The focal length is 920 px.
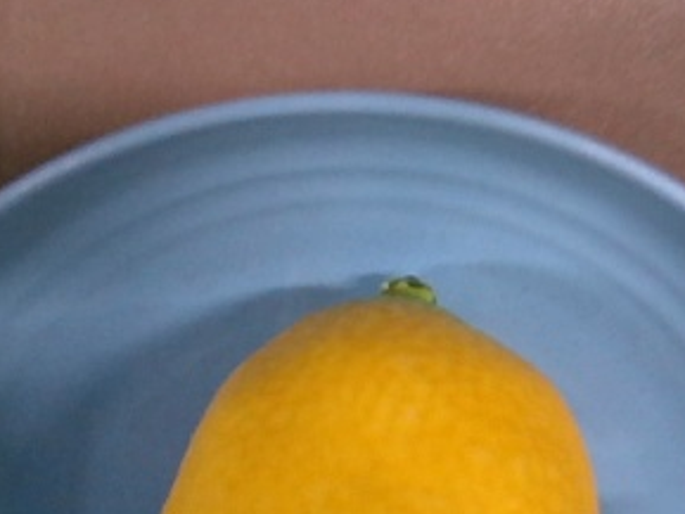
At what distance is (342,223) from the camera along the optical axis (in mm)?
155

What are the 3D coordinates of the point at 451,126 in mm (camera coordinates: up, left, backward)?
(20, -16, -137)

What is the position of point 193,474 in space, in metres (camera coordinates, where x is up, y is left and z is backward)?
(-0.028, 0.019, -0.121)

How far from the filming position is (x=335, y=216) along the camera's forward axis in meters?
0.155

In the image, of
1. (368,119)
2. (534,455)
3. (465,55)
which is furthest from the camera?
(465,55)

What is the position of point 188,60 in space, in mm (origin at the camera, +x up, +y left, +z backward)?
(34, 26, -162)

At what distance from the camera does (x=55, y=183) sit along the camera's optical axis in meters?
0.142

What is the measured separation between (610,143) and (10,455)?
0.397ft

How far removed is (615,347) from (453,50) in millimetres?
59

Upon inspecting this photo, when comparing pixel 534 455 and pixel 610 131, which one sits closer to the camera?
pixel 534 455

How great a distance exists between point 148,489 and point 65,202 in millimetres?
60

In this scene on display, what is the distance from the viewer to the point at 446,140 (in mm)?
142

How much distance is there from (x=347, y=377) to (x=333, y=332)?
11 mm

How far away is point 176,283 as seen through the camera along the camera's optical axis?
0.530ft

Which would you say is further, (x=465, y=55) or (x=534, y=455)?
(x=465, y=55)

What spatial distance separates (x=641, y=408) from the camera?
0.523ft

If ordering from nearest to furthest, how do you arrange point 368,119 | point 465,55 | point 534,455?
point 534,455 < point 368,119 < point 465,55

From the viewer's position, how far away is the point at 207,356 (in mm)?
168

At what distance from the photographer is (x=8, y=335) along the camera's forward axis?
0.161 m

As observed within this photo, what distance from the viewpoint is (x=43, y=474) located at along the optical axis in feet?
0.572

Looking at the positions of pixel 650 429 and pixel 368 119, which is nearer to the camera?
pixel 368 119

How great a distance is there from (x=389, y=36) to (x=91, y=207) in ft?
0.187

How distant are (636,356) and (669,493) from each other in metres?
0.028
